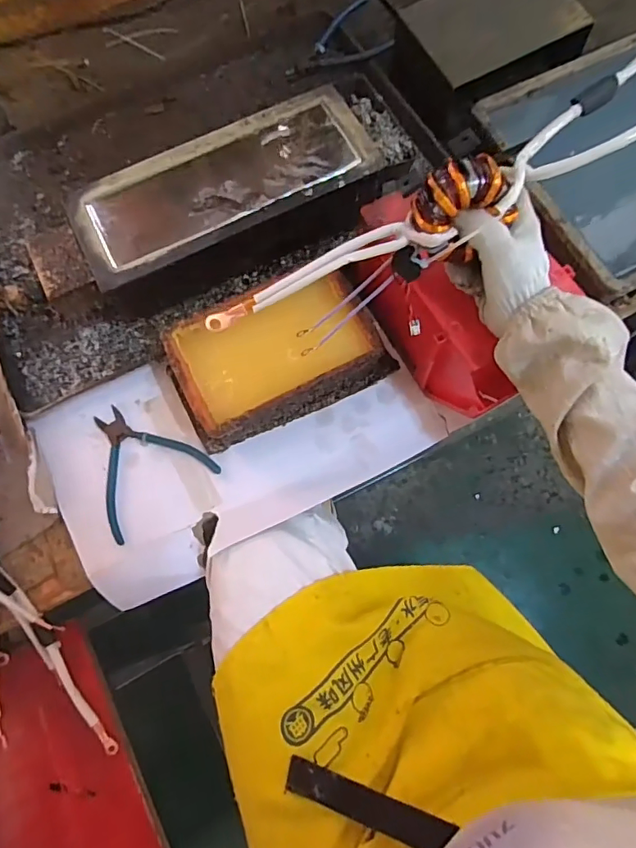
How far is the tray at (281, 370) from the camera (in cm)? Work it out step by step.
Edge pixels: (181, 400), (371, 318)
Physical size ≈ 22.2 cm
Apparent size = √((371 - 181)² + (400 - 318)²) = 207 px
Focal length ≈ 500 px
Distance = focal length × physical size / apparent size = 500 × 22.2 / 207 = 53.6 cm
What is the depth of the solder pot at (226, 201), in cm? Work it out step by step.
Edge pixels: (83, 252), (360, 122)
Physical size ≈ 36.2 cm
Apparent size = √((360 - 83)² + (252 - 122)²) = 306 px
Distance = focal length × physical size / apparent size = 500 × 36.2 / 306 = 59.2 cm
